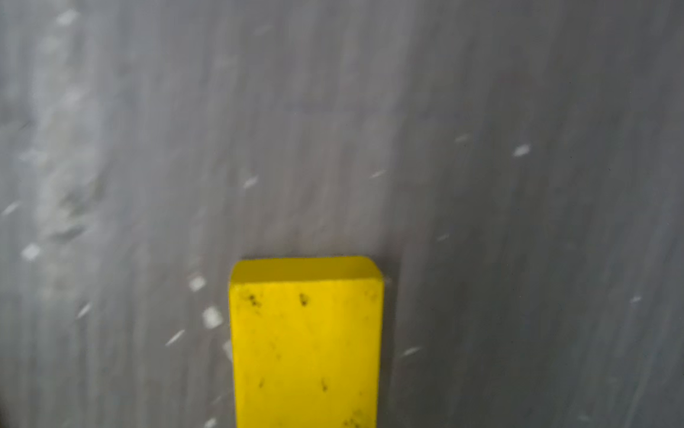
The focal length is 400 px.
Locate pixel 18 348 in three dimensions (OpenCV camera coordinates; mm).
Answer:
(-70, 27, 81)

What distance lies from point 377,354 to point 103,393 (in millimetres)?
63

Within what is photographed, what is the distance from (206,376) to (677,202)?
0.117 metres

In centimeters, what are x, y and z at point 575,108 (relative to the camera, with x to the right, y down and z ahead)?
(5.0, -2.1, 8.9)

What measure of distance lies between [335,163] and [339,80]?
0.015 m

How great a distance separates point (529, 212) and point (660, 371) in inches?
2.34

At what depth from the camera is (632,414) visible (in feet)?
0.358

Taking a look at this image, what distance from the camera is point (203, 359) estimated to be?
8.8 centimetres

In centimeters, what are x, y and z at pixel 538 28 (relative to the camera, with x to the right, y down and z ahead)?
(4.0, -3.5, 8.5)

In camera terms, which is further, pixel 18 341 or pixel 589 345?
pixel 589 345

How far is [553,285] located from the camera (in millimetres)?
97

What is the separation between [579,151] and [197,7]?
0.084m

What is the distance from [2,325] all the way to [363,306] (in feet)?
0.251

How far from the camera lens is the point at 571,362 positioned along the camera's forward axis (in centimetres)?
10.2

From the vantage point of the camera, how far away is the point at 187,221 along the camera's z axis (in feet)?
0.267

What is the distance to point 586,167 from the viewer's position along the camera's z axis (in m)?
0.092

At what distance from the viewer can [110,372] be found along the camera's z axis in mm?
85

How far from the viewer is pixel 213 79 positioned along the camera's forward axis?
0.077m

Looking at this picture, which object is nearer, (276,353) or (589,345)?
(276,353)

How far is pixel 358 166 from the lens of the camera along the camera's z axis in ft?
0.278
